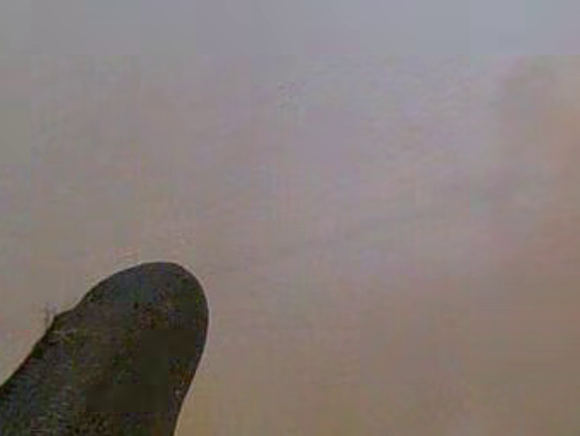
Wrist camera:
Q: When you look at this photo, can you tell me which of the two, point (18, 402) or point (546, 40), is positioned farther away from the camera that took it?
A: point (546, 40)
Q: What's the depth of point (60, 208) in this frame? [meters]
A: 0.295 meters
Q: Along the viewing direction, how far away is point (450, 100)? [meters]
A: 0.323 meters
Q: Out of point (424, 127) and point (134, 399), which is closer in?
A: point (134, 399)
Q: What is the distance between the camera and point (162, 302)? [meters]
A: 0.088 meters
